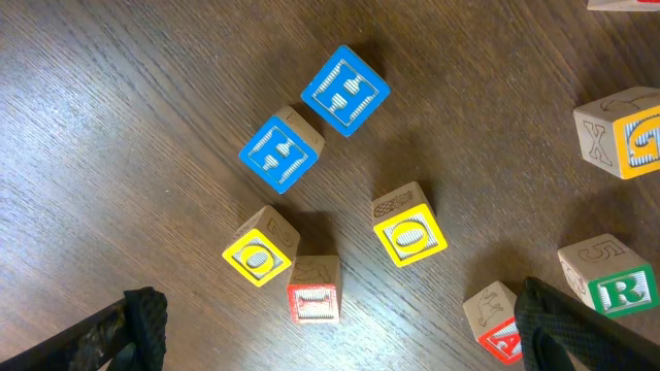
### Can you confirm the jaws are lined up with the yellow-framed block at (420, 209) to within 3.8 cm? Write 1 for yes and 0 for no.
0

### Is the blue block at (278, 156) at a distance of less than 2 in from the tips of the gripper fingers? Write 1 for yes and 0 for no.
0

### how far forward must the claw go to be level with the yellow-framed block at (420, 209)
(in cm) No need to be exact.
8 cm more.

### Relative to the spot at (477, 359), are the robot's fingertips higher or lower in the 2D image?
In the 2D image, the robot's fingertips appear higher than the spot at (477, 359).

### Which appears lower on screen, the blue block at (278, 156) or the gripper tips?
In the picture, the gripper tips appear lower than the blue block at (278, 156).

